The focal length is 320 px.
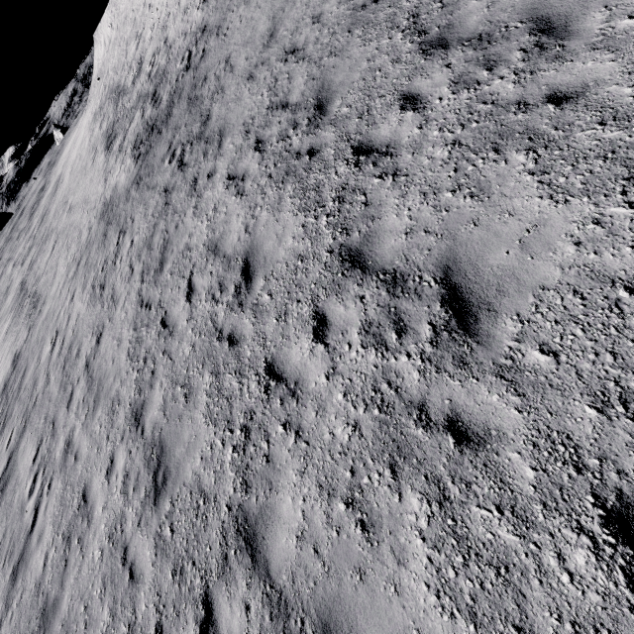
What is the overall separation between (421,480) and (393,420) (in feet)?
2.13

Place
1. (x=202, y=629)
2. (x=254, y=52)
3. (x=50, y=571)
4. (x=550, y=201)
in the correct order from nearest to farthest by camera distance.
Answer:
(x=550, y=201) < (x=202, y=629) < (x=50, y=571) < (x=254, y=52)

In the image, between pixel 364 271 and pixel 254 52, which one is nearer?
pixel 364 271

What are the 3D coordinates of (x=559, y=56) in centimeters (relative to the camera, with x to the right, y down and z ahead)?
(307, -330, 402)

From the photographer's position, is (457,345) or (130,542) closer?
(457,345)

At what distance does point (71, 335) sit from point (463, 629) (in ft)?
45.4

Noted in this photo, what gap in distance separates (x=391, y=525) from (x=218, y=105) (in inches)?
502

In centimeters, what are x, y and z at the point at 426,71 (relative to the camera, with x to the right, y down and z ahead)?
(185, -415, 536)

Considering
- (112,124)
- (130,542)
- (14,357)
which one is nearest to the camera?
(130,542)

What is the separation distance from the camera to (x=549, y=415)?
9.27ft

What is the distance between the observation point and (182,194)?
390 inches

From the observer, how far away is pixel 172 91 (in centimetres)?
1537

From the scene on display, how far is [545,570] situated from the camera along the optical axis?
250 cm

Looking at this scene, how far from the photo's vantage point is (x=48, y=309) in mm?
15797

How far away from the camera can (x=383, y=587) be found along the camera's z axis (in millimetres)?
3092

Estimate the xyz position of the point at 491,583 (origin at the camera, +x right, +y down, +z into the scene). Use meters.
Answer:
(1.47, 2.24, 2.66)

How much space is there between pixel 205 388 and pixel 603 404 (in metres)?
5.49

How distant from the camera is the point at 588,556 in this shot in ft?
7.87

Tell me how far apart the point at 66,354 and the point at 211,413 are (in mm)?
9183

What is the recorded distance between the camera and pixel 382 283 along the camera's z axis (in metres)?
4.36

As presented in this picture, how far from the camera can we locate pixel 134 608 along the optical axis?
16.2 feet

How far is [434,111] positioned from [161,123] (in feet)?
46.6

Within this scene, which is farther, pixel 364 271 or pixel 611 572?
pixel 364 271
